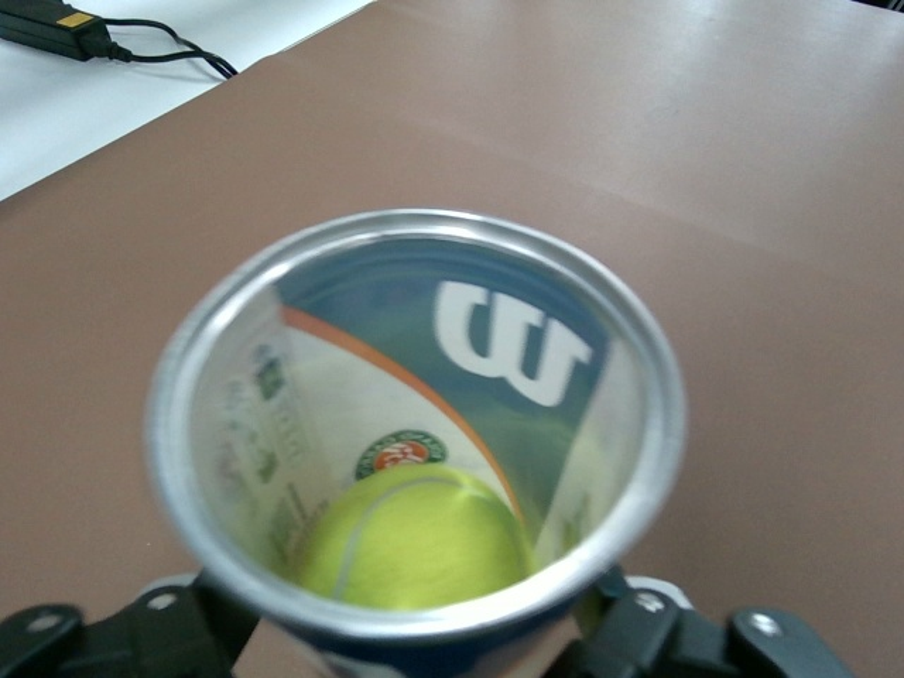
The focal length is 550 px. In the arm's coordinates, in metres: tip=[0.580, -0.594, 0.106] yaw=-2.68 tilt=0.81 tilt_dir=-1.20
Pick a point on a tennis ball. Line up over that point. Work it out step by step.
Tennis ball: at (418, 536)
Going straight down, the gripper lands at: (421, 553)
Offset right in the picture ≈ -0.001 m
Offset up in the picture ≈ 0.006 m
Picture right, in the arm's axes = (cos(yaw), sin(yaw)) = (cos(-2.68), sin(-2.68)) = (-0.895, -0.445)
Picture up, in the arm's axes = (-sin(yaw), cos(yaw)) = (0.445, -0.895)
Move = offset right · picture right + offset up · picture up = -0.001 · (-0.895, -0.445) + 0.006 · (0.445, -0.895) = (0.004, -0.005) m
Goal = tip + move = (0.580, -0.594) + (0.004, -0.005) = (0.584, -0.599) m
Length of the move = √(0.004² + (-0.005)²) = 0.006 m
Lined up already (within 0.02 m)? 0.006 < 0.02, so yes
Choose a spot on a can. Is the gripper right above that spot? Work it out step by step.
Can: at (387, 338)
Going straight down, the gripper lands at: (421, 553)
Offset right in the picture ≈ -0.013 m
Offset up in the picture ≈ 0.048 m
Picture right, in the arm's axes = (cos(yaw), sin(yaw)) = (cos(-2.68), sin(-2.68)) = (-0.895, -0.445)
Picture up, in the arm's axes = (-sin(yaw), cos(yaw)) = (0.445, -0.895)
Move = offset right · picture right + offset up · picture up = -0.013 · (-0.895, -0.445) + 0.048 · (0.445, -0.895) = (0.033, -0.037) m
Goal = tip + move = (0.580, -0.594) + (0.033, -0.037) = (0.613, -0.631) m
Length of the move = √(0.033² + (-0.037)²) = 0.050 m
Lined up (within 0.02 m)? 0.050 ≥ 0.02, so no
